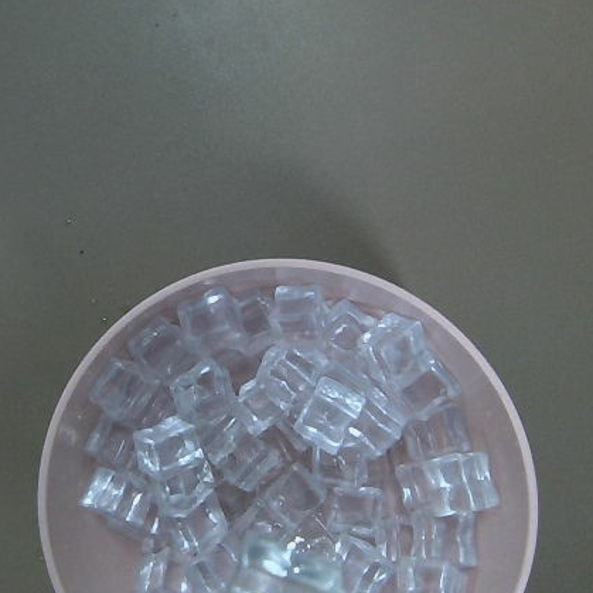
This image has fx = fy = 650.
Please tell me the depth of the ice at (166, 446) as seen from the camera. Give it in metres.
0.303
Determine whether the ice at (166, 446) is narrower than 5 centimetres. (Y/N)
Y
